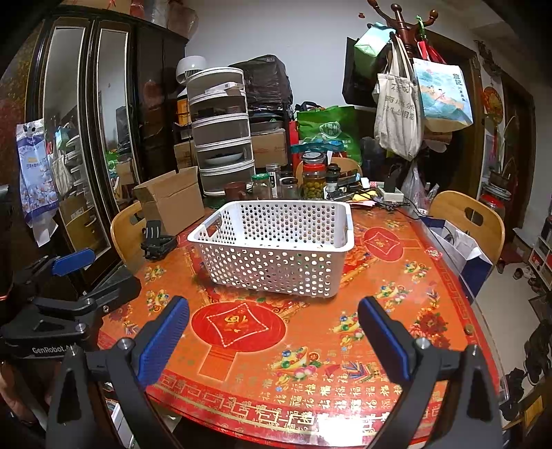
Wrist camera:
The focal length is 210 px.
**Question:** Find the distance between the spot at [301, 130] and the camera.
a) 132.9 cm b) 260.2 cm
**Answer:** a)

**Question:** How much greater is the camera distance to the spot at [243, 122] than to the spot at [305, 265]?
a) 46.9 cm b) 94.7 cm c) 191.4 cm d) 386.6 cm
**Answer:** a)

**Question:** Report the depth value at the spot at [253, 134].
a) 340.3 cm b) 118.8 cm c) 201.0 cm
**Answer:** b)

